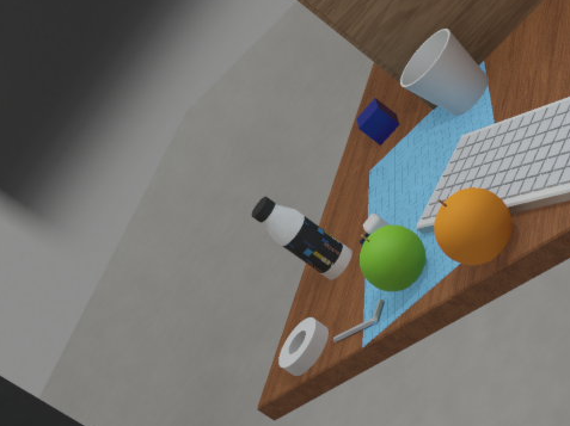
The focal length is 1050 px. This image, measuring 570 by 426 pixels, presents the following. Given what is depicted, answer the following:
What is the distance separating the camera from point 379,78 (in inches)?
63.97

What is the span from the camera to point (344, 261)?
4.186ft

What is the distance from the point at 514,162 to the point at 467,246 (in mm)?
126

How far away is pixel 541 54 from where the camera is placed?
46.17 inches

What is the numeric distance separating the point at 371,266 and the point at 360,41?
354 mm

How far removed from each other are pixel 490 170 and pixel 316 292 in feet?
1.087

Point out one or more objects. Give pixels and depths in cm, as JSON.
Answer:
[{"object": "cup", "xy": [447, 75], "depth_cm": 122.0}, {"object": "block", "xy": [378, 122], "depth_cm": 142.0}, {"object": "keyboard", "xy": [553, 148], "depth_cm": 97.9}]

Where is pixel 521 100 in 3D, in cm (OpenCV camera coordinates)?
(26.0, -12.3, 114.4)

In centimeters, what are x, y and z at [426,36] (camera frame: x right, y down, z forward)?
(17.5, -21.9, 129.4)

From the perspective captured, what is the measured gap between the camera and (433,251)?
43.43 inches

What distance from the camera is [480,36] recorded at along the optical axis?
1.290 meters

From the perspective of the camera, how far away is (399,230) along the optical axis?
107.6cm

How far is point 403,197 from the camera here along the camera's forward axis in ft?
4.128

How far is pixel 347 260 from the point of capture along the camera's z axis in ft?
4.191

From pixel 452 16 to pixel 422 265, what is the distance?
36.5cm
